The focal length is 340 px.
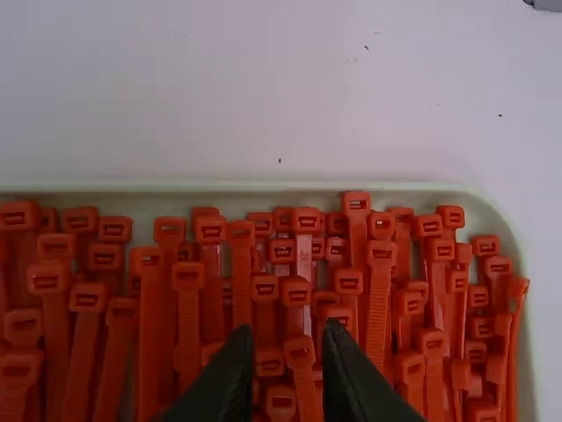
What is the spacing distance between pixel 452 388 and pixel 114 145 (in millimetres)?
144

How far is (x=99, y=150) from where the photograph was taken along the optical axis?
113 mm

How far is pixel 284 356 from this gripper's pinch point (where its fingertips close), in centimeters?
1.5

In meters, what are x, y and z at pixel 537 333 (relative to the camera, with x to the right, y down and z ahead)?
(0.110, 0.053, 0.150)

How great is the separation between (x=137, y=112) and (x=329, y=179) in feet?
0.24

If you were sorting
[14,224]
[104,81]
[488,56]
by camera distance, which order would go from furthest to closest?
1. [488,56]
2. [104,81]
3. [14,224]

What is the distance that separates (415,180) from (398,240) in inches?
1.18

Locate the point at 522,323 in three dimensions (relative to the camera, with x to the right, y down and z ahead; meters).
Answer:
(0.091, 0.043, 0.132)

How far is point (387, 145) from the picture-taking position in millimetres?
141

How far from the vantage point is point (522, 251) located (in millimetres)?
134

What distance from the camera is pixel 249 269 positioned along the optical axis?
109mm

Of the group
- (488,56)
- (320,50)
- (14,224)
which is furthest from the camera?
(488,56)

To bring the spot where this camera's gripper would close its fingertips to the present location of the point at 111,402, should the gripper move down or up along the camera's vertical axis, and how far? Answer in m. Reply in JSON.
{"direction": "down", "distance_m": 0.019}

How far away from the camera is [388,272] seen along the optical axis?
11.2cm

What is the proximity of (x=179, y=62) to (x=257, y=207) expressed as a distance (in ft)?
0.20

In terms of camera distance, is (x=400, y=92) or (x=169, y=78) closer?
(x=169, y=78)

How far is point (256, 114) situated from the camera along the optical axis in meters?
0.13

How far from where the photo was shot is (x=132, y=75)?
119 millimetres

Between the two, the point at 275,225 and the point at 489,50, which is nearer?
the point at 275,225

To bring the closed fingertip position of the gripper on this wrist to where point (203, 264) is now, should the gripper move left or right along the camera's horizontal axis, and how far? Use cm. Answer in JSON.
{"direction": "left", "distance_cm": 2.7}

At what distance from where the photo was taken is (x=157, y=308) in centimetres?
10.0

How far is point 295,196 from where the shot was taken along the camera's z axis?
0.390ft

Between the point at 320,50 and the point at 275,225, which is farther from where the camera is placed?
the point at 320,50

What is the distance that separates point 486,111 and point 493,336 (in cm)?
9.8

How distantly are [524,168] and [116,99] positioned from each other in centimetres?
17.5

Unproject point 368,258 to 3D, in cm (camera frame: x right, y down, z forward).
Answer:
(2.6, 1.4, 11.2)

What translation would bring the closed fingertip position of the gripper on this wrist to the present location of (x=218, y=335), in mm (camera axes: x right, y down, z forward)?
(-22, 3, 12)
